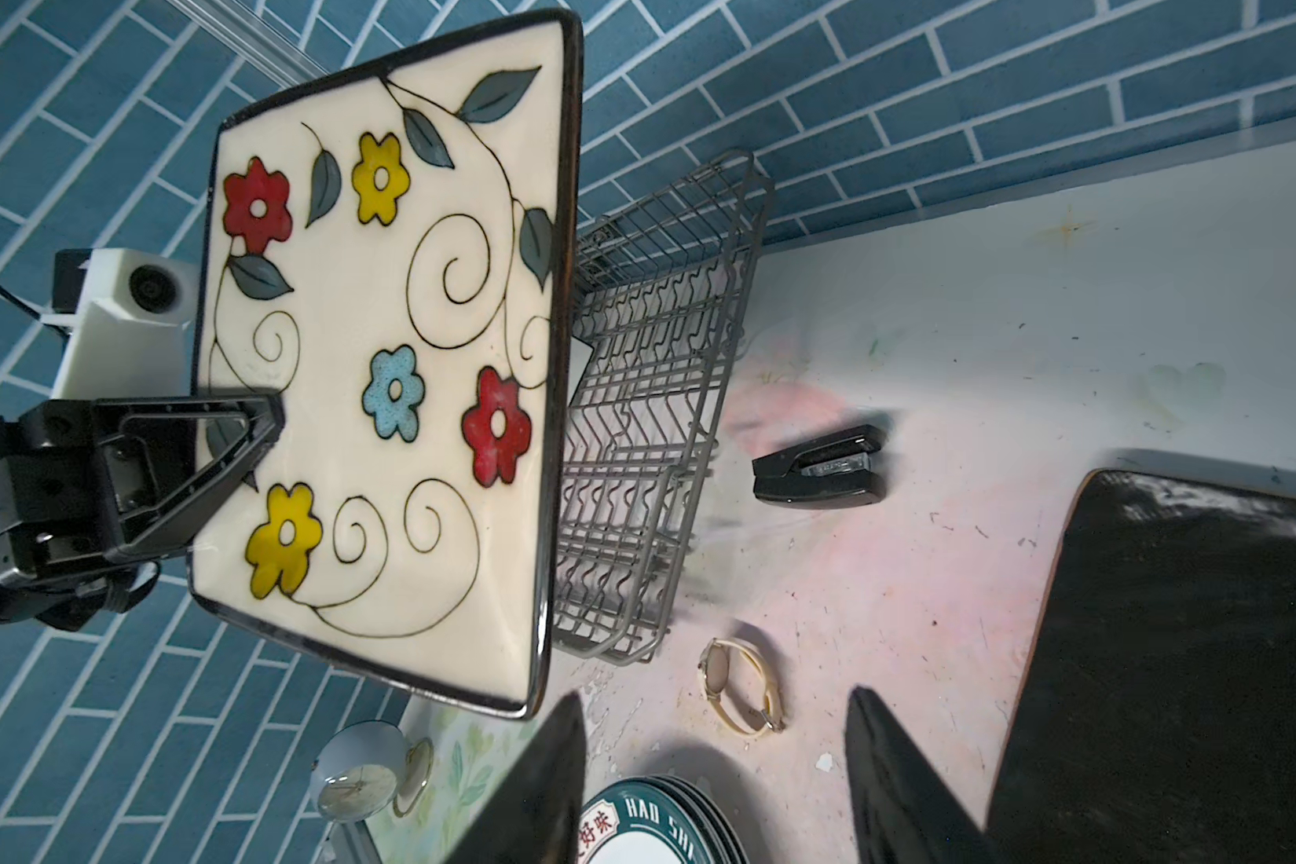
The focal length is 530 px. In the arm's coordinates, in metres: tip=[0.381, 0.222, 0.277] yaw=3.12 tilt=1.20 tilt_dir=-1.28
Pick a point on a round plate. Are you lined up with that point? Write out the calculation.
Round plate: at (641, 826)
Where the gripper would land, going straight down: (1032, 785)
Gap right in the picture ≈ -0.239 m
Gap up in the picture ≈ -0.016 m
Picture right, in the arm's axes = (cos(yaw), sin(yaw)) = (cos(3.12), sin(3.12)) = (-1.000, 0.022)
Picture up, in the arm's axes = (-sin(yaw), cos(yaw)) = (-0.022, -1.000)
Move = gap right × picture right + gap up × picture up = -0.239 × (-1.000, 0.022) + (-0.016) × (-0.022, -1.000) = (0.239, 0.011) m
New position = tip + move = (0.381, 0.222) + (0.239, 0.011) = (0.620, 0.233) m
Distance to move = √(0.239² + 0.011²) = 0.239 m
Lined up (within 0.02 m)? 0.239 ≥ 0.02, so no
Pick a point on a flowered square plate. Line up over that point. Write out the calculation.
Flowered square plate: at (389, 237)
Where the gripper would land, going straight down: (1032, 785)
Gap right in the picture ≈ -0.103 m
Gap up in the picture ≈ 0.148 m
Picture right, in the arm's axes = (cos(yaw), sin(yaw)) = (cos(3.12), sin(3.12)) = (-1.000, 0.022)
Picture up, in the arm's axes = (-sin(yaw), cos(yaw)) = (-0.022, -1.000)
Move = gap right × picture right + gap up × picture up = -0.103 × (-1.000, 0.022) + 0.148 × (-0.022, -1.000) = (0.100, -0.150) m
New position = tip + move = (0.381, 0.222) + (0.100, -0.150) = (0.481, 0.072) m
Distance to move = √(0.100² + (-0.150)²) = 0.180 m
Already lined up (within 0.02 m)? 0.180 ≥ 0.02, so no
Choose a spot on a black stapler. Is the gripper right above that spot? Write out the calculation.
Black stapler: at (818, 476)
Where the gripper would land, going straight down: (1032, 785)
Gap right in the picture ≈ -0.080 m
Gap up in the picture ≈ 0.176 m
Picture right, in the arm's axes = (cos(yaw), sin(yaw)) = (cos(3.12), sin(3.12)) = (-1.000, 0.022)
Picture up, in the arm's axes = (-sin(yaw), cos(yaw)) = (-0.022, -1.000)
Move = gap right × picture right + gap up × picture up = -0.080 × (-1.000, 0.022) + 0.176 × (-0.022, -1.000) = (0.076, -0.178) m
New position = tip + move = (0.381, 0.222) + (0.076, -0.178) = (0.457, 0.044) m
Distance to move = √(0.076² + (-0.178)²) = 0.194 m
Lined up (within 0.02 m)? 0.194 ≥ 0.02, so no
